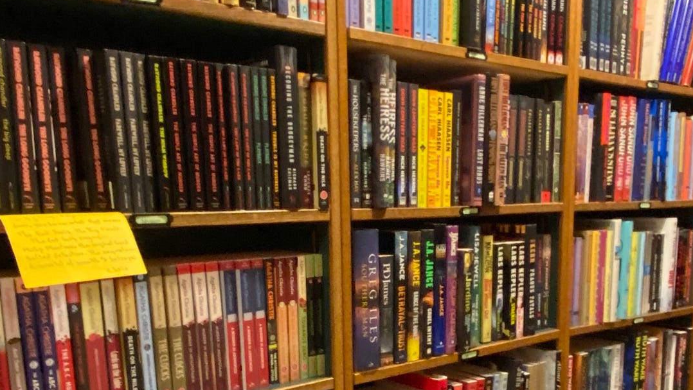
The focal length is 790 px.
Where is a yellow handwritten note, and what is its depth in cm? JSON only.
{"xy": [72, 248], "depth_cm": 91.0}
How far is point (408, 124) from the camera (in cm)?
122.8
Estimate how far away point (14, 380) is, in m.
0.935
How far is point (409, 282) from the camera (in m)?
1.273
